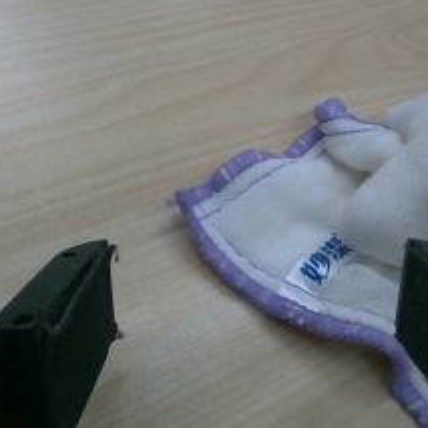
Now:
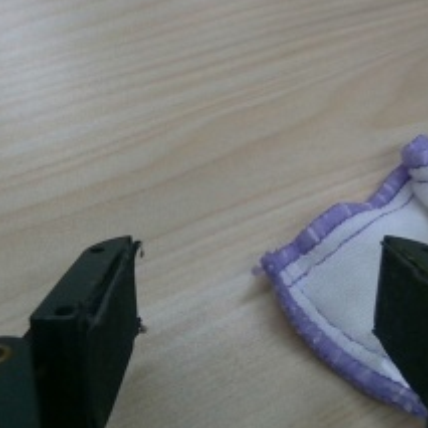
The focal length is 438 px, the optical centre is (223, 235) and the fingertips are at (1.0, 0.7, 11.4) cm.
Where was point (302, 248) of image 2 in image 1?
[215, 187]
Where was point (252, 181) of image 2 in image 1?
[176, 132]
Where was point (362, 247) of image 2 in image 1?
[270, 187]
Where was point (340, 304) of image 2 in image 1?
[247, 236]
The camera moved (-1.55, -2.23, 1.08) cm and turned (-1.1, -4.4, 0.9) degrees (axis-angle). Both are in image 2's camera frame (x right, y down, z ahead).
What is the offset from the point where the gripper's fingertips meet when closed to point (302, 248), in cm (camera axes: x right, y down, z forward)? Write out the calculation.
In image 1: (215, 187)
Lens distortion: small
Without the rotation = (215, 187) rotated by (1.1, 4.4, -0.9) degrees = (248, 178)
Disparity in y = 178 - 248 = -70 px
Pixels from centre = 178 - 235 = -57 px
Depth = (focal length * move down - pixels from centre * move ahead) / disparity = (438 * (-2.23) - (-57) * 1.08) / (-70) = (-976.74 - (-61.56)) / (-70) = -915.18 / (-70) = 13.1 cm
Right of the camera = (x - centre x) * depth / focal length = (302 - 223) * 13.1 / 438 = 2.4 cm
Down from the camera = (y - centre y) * depth / focal length = (248 - 235) * 13.1 / 438 = 0.4 cm
From the fingertips = (right, down, depth) - fingertips = (2.4, 0.4, 13.1) - (1.0, 0.7, 11.4) = (1.4, -0.3, 1.7) cm
Between the fingers? no
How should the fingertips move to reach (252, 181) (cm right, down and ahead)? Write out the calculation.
In image 1: (176, 132)
Lens distortion: small
Without the rotation = (176, 132) rotated by (1.1, 4.4, -0.9) degrees = (208, 124)
Disparity in y = 124 - 181 = -57 px
Pixels from centre = 124 - 235 = -111 px
Depth = (focal length * move down - pixels from centre * move ahead) / disparity = (438 * (-2.23) - (-111) * 1.08) / (-57) = (-976.74 - (-119.88)) / (-57) = -856.86 / (-57) = 15.0 cm
Right of the camera = (x - centre x) * depth / focal length = (252 - 223) * 15.0 / 438 = 1.0 cm
Down from the camera = (y - centre y) * depth / focal length = (181 - 235) * 15.0 / 438 = -1.8 cm
From the fingertips = (right, down, depth) - fingertips = (1.0, -1.8, 15.0) - (1.0, 0.7, 11.4) = (0.0, -2.5, 3.6) cm
Between the fingers? no
